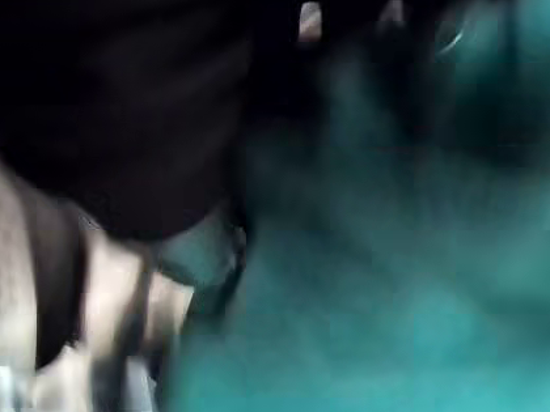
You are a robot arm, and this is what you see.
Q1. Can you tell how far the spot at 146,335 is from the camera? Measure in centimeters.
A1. 11.0cm

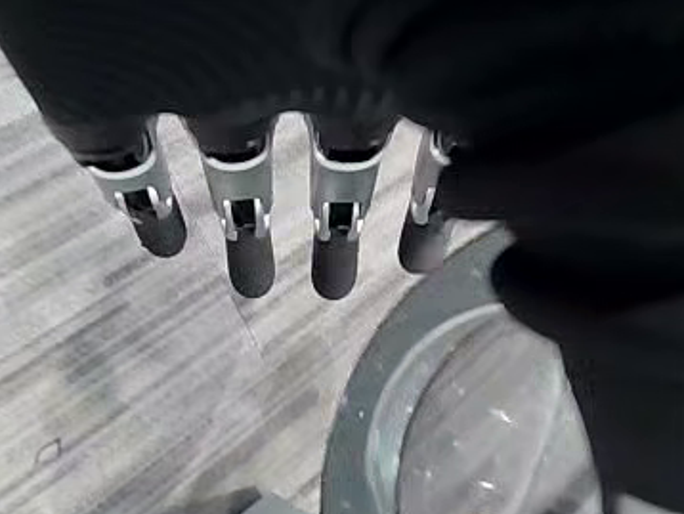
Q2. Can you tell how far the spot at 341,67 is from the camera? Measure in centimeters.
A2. 7.4cm

